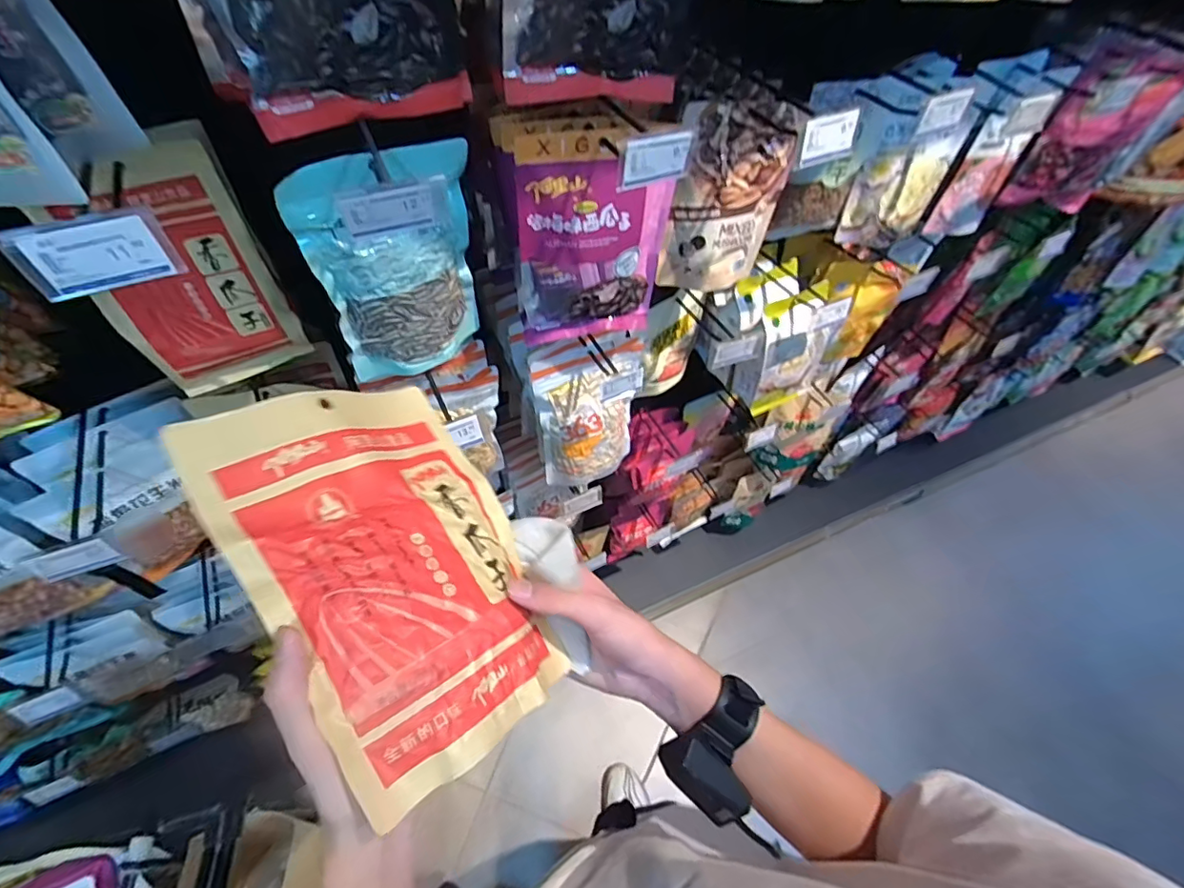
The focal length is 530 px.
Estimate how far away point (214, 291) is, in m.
0.505
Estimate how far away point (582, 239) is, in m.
0.597
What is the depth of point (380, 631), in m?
0.342
